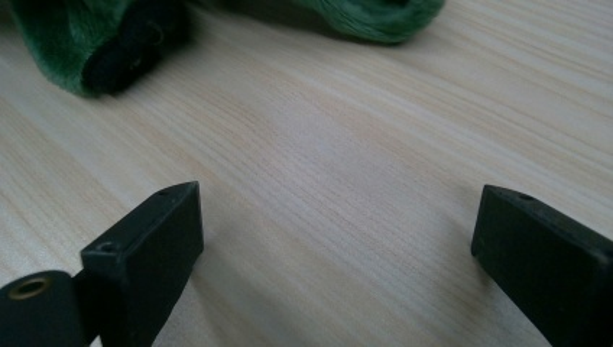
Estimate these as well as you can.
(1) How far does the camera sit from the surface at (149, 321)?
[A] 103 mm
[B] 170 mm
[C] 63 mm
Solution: C
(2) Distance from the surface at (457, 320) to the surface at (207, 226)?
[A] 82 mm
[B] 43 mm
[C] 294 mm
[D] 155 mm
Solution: A
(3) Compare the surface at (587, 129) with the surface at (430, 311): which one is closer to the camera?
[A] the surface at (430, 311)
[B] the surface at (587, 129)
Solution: A
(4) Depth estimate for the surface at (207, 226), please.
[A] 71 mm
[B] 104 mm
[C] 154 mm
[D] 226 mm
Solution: B
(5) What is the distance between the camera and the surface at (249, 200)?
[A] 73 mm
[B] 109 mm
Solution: B
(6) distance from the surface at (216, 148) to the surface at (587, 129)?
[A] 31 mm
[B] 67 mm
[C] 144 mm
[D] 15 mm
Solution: C
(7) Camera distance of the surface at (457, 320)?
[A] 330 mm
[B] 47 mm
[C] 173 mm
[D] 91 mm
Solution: D
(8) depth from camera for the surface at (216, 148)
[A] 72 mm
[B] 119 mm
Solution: B
